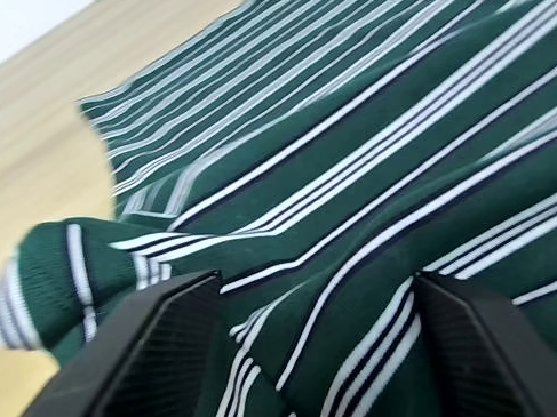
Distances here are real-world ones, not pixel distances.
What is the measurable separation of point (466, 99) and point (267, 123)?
0.09 meters

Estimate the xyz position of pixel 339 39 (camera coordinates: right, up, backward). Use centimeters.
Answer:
(3.6, 9.9, -21.3)

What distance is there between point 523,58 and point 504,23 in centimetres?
2.5

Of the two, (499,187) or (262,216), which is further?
(262,216)

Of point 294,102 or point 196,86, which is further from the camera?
point 196,86

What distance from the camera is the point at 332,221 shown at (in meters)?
0.12

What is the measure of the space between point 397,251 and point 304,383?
0.149ft

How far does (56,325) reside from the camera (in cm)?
11.4

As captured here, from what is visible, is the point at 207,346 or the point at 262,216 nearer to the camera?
the point at 207,346

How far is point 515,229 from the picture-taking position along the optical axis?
3.46 inches

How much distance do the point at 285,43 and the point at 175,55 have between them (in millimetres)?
111

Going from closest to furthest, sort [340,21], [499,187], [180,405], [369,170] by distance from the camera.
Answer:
[180,405], [499,187], [369,170], [340,21]

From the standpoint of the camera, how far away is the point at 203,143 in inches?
7.65

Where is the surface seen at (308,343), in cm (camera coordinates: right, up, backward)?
(0.8, -3.6, -8.9)

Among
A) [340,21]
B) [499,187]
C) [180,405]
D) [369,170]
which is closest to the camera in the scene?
[180,405]

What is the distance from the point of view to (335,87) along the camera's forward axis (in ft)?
0.56

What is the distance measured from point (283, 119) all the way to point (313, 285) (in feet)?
0.30

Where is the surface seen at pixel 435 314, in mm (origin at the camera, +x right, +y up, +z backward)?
(37, -25, -77)

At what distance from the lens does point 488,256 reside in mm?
88

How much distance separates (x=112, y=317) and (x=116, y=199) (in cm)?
13.5

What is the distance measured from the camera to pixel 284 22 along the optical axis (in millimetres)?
263

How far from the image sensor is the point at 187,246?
0.13 meters

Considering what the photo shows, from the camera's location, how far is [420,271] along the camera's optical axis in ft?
0.30
